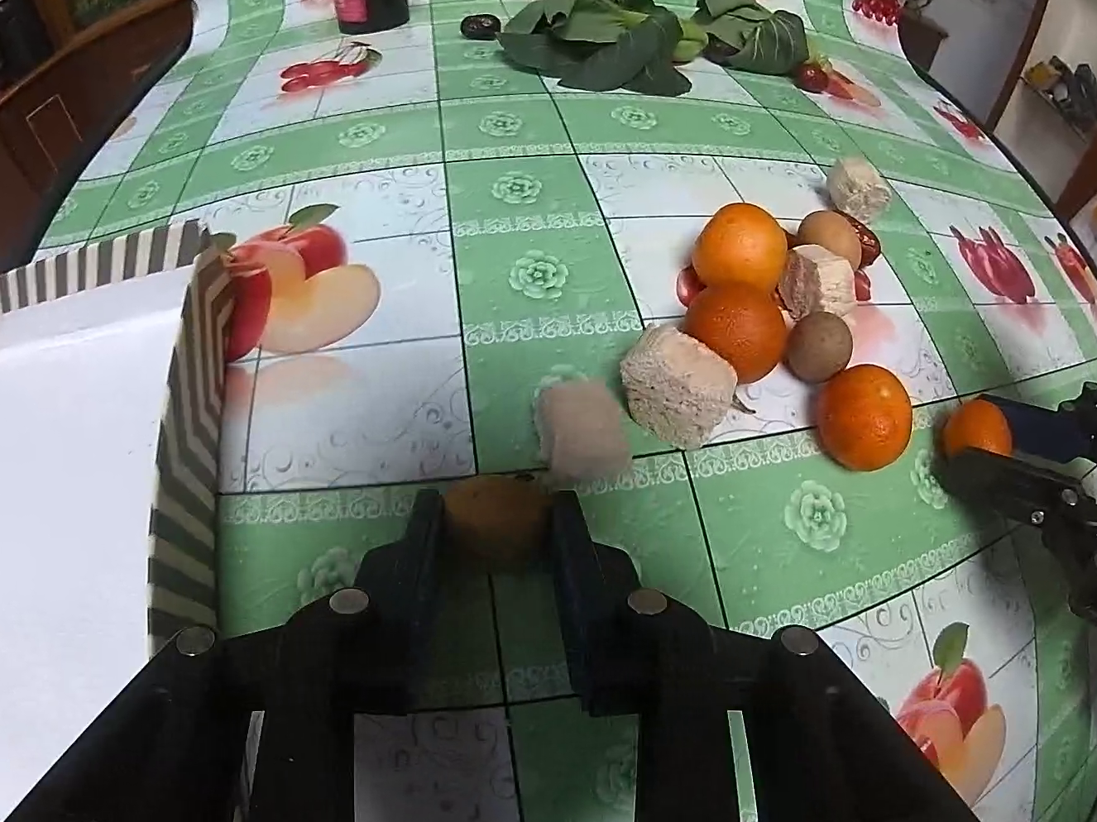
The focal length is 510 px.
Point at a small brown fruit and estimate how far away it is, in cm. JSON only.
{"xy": [498, 527], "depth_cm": 10.8}
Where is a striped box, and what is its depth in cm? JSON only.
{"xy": [190, 376], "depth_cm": 12.6}
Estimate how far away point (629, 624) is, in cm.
7.3
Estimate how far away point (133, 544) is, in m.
0.117
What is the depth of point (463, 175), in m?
0.201
